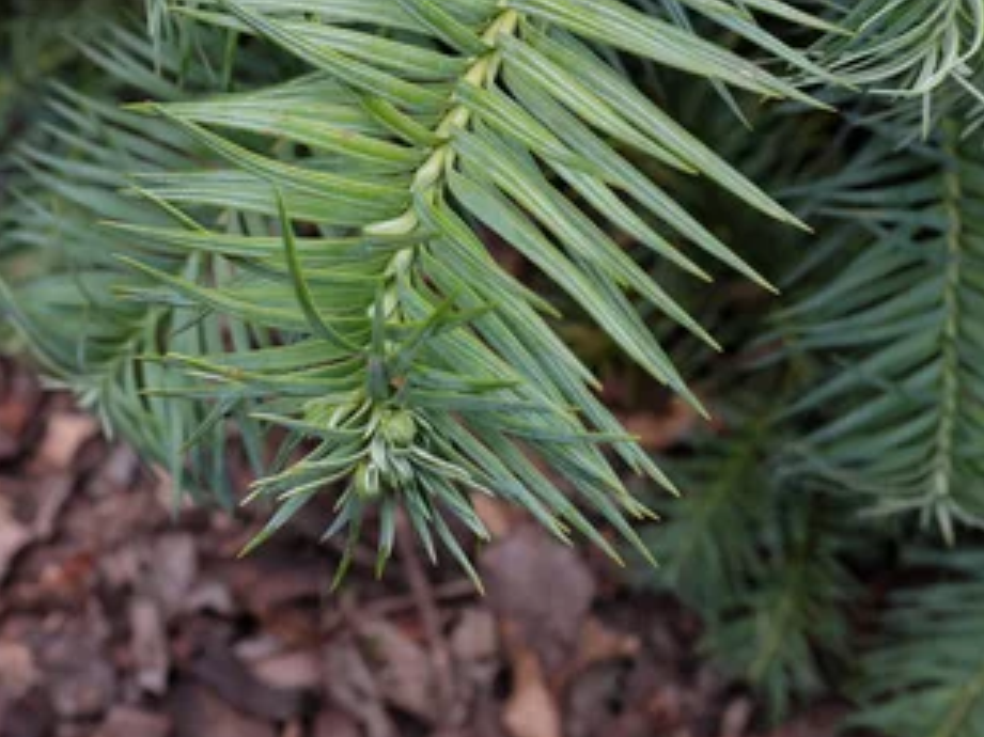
(1) What's the depth of the small twig on ground at (431, 626) in this frame? Use a full sentence.
Solution: Seen from the camera, the small twig on ground at (431, 626) lies at a depth of 582 millimetres.
(2) What's the depth of the evergreen branch at (947, 338) in this frame? Use a full sentence.
Solution: Seen from the camera, the evergreen branch at (947, 338) lies at a depth of 472 millimetres.
(3) How far is the evergreen branch at (947, 338) to the small twig on ground at (431, 626)? Use a full sentence.
Solution: distance from the evergreen branch at (947, 338) to the small twig on ground at (431, 626) is roughly 161 millimetres
